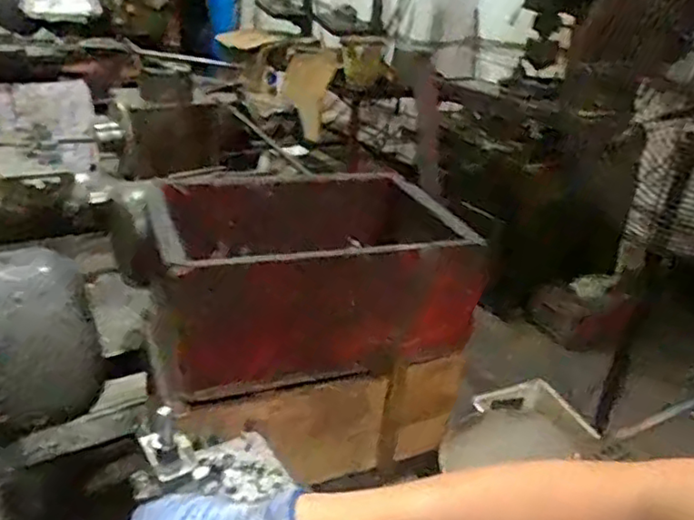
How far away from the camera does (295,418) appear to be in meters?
0.732

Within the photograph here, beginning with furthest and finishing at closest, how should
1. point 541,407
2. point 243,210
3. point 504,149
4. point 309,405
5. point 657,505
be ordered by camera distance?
point 504,149, point 541,407, point 243,210, point 309,405, point 657,505

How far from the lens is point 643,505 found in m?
0.337

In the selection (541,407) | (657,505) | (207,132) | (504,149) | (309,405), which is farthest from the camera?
(504,149)

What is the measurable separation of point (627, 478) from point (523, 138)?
83.30 inches

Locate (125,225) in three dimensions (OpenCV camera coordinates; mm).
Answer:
(-339, -52, 1002)

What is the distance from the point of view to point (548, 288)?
282.9 cm

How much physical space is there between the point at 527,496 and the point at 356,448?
0.467m

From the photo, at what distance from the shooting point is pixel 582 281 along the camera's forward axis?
2.780 meters

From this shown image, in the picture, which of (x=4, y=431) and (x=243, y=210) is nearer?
(x=4, y=431)

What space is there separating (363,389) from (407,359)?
0.064 m

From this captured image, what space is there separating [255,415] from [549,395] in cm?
45.4

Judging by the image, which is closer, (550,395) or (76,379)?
(76,379)

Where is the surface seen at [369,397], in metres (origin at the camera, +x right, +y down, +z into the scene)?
(0.027, 0.166, 0.766)

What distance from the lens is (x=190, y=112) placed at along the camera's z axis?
1.308m

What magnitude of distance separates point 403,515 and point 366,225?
1.786ft

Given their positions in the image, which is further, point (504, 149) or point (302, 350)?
point (504, 149)

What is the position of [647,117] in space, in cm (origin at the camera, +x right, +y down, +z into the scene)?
(66.6, -31.6, 139.9)

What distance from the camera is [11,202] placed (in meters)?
1.137

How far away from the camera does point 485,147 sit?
100.85 inches

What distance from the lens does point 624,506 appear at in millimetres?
339

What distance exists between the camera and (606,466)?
0.364 metres

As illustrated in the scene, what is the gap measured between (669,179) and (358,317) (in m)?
1.675
